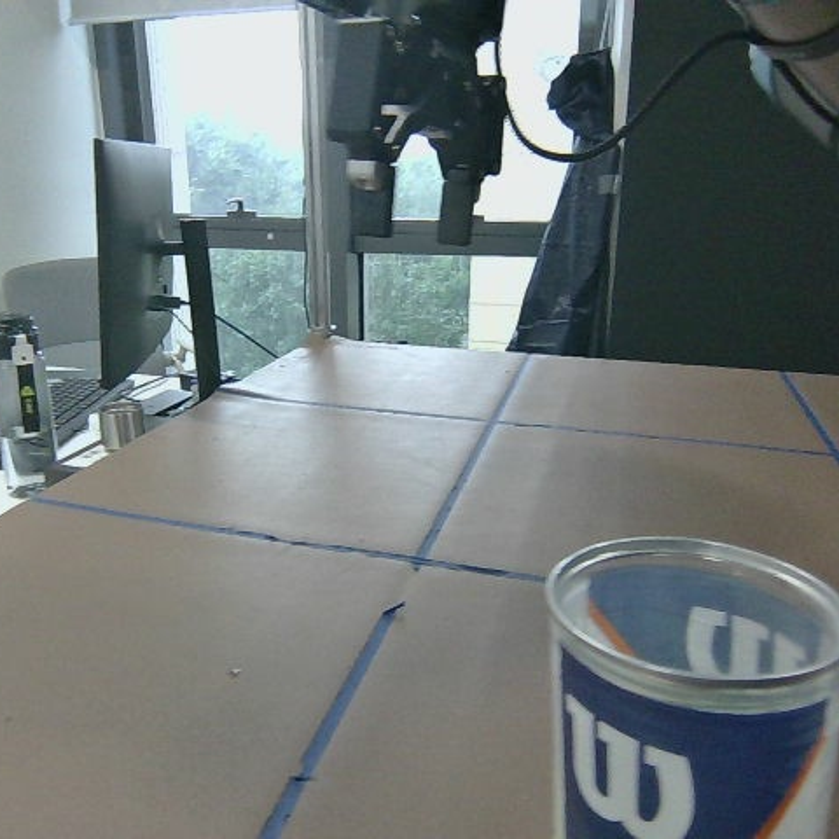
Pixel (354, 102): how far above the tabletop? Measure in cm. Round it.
36 cm

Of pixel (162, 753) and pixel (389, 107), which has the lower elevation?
pixel (162, 753)

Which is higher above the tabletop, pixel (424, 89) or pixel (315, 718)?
pixel (424, 89)

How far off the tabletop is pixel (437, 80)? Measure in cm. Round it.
37 cm

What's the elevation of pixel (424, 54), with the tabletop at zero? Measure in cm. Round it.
38 cm

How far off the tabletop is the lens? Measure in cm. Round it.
32 cm

